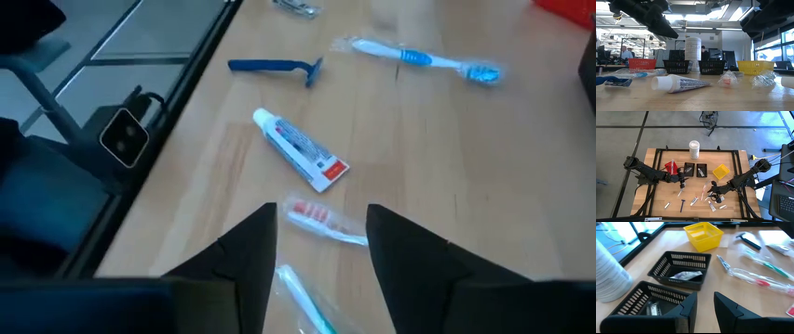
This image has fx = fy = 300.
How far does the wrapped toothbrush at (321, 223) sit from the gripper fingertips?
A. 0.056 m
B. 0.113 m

B

